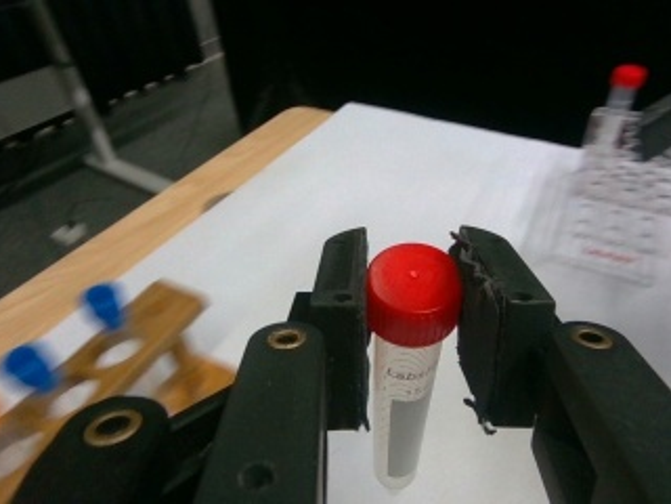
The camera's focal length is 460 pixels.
- depth of the surface at (483, 106): 1052 mm.
- depth of the surface at (609, 446): 49 mm.
- depth of the surface at (162, 173): 1746 mm.
